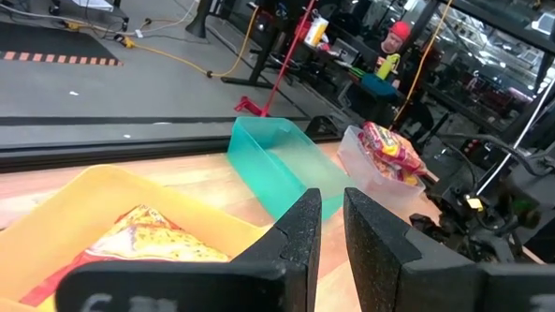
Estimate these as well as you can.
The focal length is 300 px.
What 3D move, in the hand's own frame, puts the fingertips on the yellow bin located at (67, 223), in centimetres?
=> 18.7 to the left / 7.6 down / 9.5 forward
